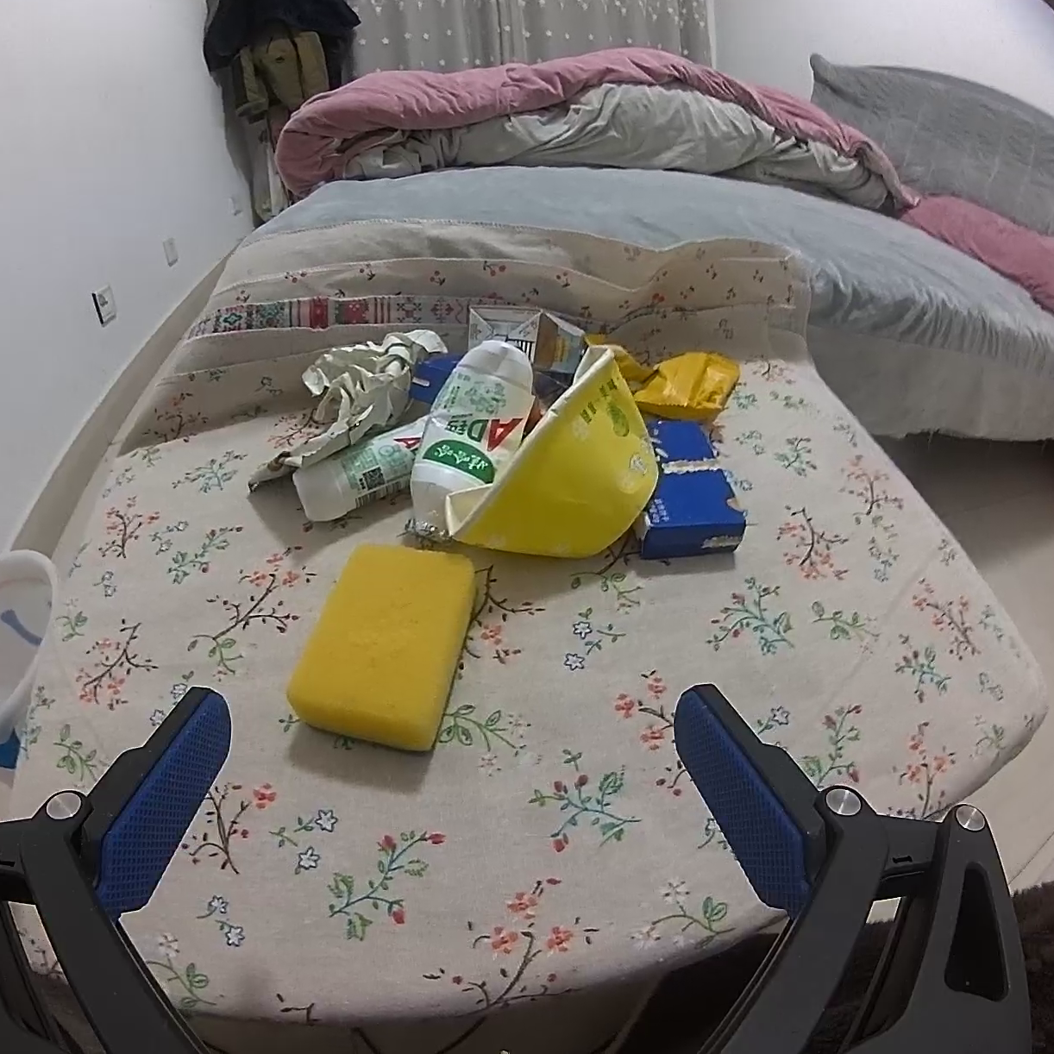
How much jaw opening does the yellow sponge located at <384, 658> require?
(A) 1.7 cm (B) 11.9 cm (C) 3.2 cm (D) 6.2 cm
D
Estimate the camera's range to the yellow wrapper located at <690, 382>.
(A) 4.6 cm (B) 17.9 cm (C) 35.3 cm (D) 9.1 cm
C
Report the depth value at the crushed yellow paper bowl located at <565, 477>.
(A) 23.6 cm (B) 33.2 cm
A
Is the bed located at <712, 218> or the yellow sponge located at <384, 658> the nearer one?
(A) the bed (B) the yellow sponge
B
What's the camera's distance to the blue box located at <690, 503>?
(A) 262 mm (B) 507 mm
A
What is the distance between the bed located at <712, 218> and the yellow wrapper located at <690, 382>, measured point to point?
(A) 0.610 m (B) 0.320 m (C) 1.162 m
B
